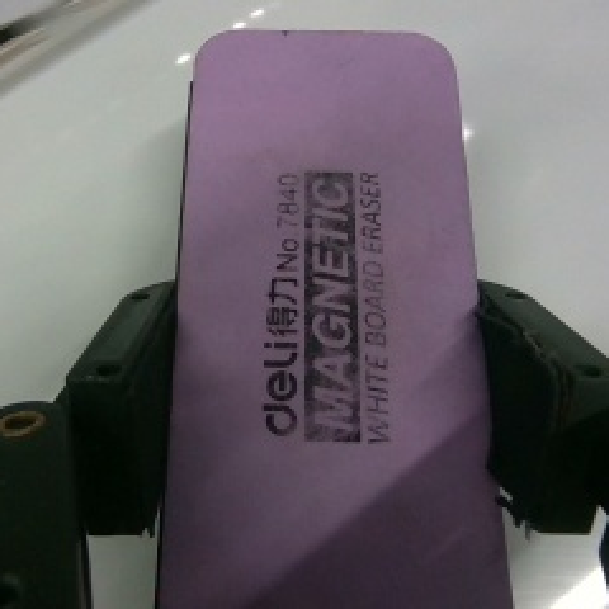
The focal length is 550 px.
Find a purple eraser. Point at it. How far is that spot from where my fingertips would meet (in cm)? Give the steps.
Where the fingertips would meet: at (316, 341), depth: about 11.4 cm
Purple eraser: at (333, 513), depth: about 7.4 cm
Ahead = object depth - fingertip depth = 7.4 - 11.4 = -4.0 cm
Right of the fingertips: about -0.1 cm
Down from the fingertips: about 2.1 cm
Total distance = sqrt(ahead^2 + right^2 + down^2) = sqrt((-4.0)^2 + (-0.1)^2 + 2.1^2) = 4.5 cm
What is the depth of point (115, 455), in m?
0.068
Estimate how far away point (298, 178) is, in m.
0.091
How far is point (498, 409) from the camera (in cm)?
7.7
